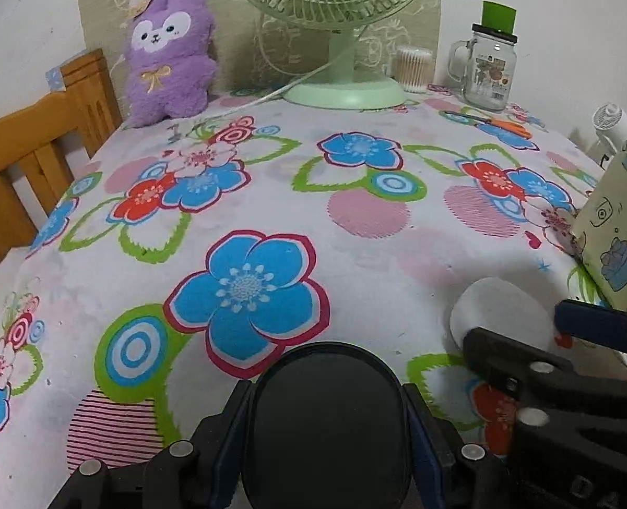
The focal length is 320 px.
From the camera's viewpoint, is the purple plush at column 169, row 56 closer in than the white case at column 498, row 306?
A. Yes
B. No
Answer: B
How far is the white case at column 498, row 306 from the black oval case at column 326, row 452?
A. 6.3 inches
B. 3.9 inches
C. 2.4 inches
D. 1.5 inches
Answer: B
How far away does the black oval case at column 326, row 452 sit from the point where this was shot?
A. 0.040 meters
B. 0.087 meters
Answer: B
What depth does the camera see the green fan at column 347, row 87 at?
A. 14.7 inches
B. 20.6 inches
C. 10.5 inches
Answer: A
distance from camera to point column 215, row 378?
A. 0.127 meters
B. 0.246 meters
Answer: A
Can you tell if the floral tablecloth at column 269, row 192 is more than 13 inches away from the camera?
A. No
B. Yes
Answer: A
